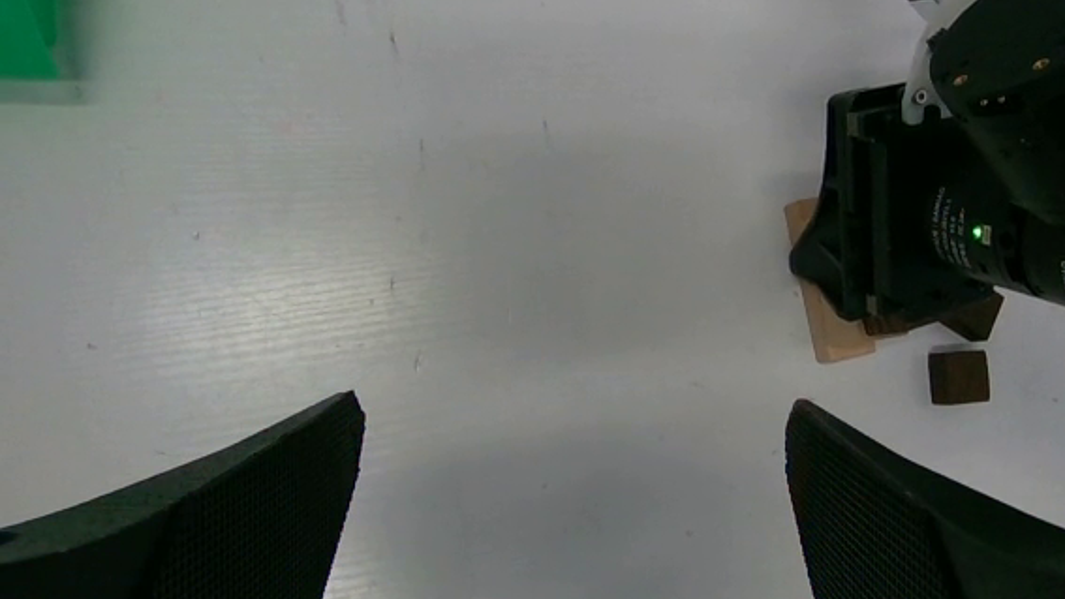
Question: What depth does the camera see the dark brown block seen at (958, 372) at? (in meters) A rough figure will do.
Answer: 0.42

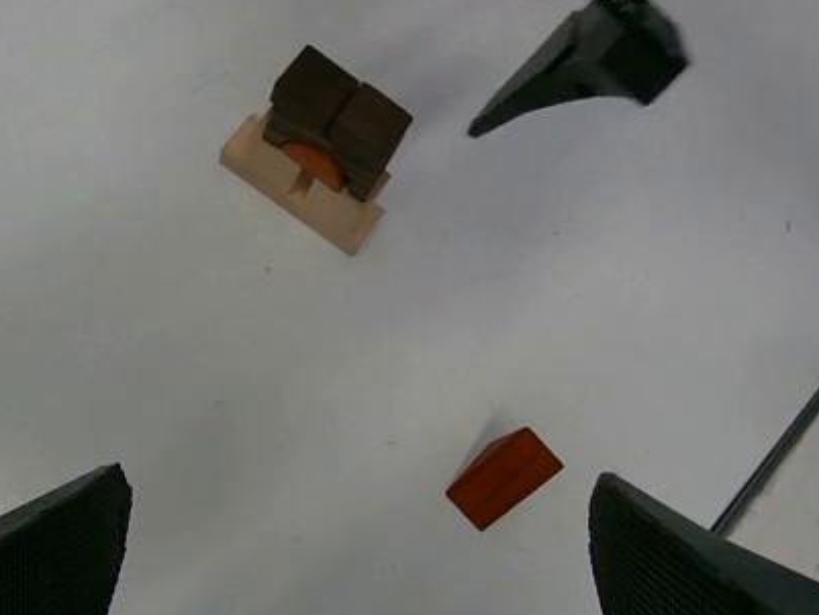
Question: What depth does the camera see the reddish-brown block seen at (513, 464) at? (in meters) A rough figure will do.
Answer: 0.41

